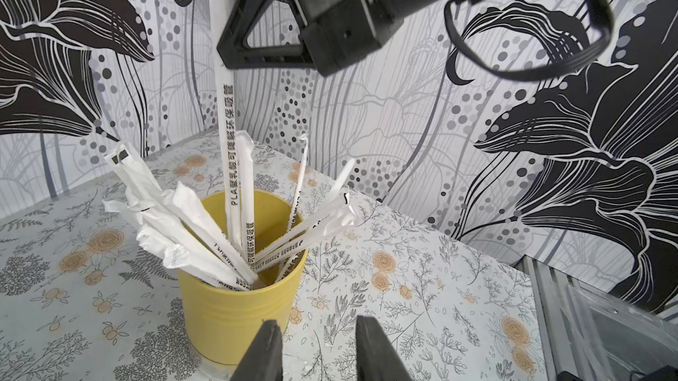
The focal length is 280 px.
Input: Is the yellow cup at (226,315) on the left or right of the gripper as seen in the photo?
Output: left
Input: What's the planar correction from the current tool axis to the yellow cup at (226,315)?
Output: 0.071 m left, then 0.108 m down
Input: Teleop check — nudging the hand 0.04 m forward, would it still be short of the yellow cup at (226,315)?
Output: yes
